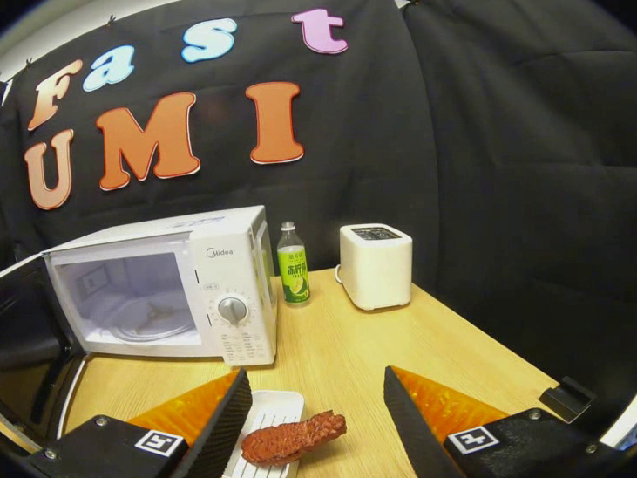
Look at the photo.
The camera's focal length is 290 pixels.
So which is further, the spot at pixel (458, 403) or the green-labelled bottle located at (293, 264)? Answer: the green-labelled bottle located at (293, 264)
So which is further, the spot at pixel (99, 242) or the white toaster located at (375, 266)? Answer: the white toaster located at (375, 266)
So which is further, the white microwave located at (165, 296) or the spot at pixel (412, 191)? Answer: the spot at pixel (412, 191)
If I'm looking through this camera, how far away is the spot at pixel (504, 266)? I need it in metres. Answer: 0.71 metres
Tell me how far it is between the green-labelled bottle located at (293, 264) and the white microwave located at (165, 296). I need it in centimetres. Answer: 34 centimetres
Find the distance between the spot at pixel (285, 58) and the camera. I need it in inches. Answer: 28 inches
